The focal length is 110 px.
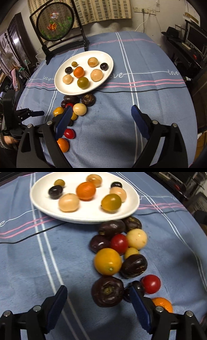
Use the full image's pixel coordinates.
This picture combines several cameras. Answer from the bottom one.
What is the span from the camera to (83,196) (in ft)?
0.681

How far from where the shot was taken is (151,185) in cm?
35.5

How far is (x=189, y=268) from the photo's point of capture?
0.204 m

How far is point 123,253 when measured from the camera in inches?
6.97

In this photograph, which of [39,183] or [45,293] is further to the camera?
[39,183]

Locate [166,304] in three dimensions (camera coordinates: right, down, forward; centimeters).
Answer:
(8.6, 6.5, 12.2)

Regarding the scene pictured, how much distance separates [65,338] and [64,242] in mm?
146

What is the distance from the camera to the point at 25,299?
4.65 inches

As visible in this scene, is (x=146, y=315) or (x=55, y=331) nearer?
(x=146, y=315)

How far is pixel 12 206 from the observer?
7.29 inches

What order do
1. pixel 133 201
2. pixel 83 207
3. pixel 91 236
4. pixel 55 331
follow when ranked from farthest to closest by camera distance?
1. pixel 133 201
2. pixel 83 207
3. pixel 91 236
4. pixel 55 331

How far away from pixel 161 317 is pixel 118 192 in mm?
251

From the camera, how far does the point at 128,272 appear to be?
0.486ft

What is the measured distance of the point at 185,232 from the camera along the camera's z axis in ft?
0.865

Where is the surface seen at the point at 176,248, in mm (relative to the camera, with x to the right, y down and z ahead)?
(169, -17, 219)

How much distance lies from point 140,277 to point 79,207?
0.177 metres

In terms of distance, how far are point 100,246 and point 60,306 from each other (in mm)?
104
